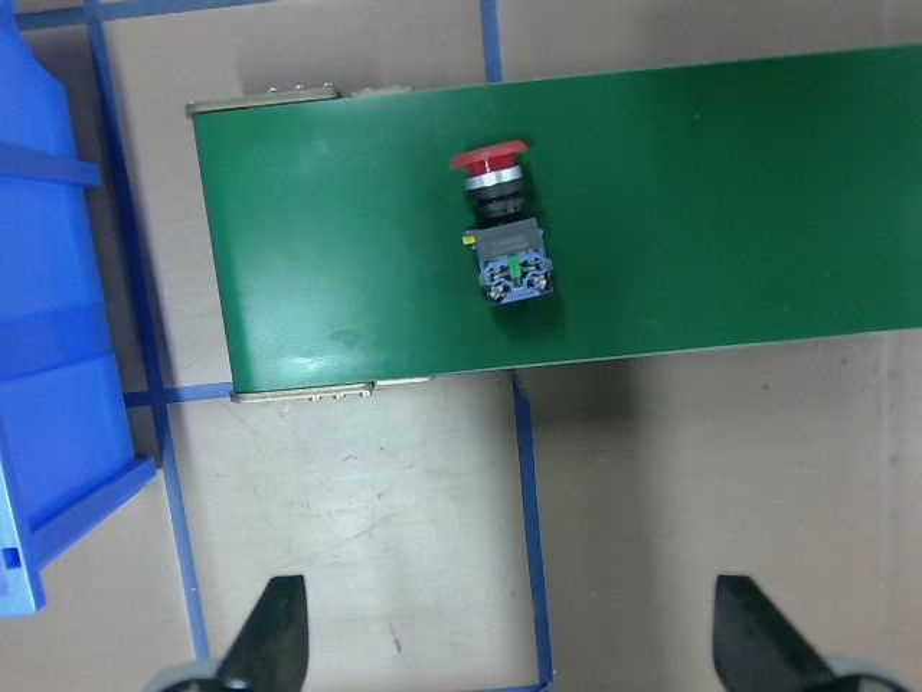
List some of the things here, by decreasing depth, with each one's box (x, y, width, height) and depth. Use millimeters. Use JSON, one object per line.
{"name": "blue plastic bin", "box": [0, 0, 156, 617], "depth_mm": 372}
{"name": "green conveyor belt", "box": [194, 46, 728, 346], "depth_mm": 357}
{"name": "red emergency stop button", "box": [449, 140, 78, 37], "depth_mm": 341}

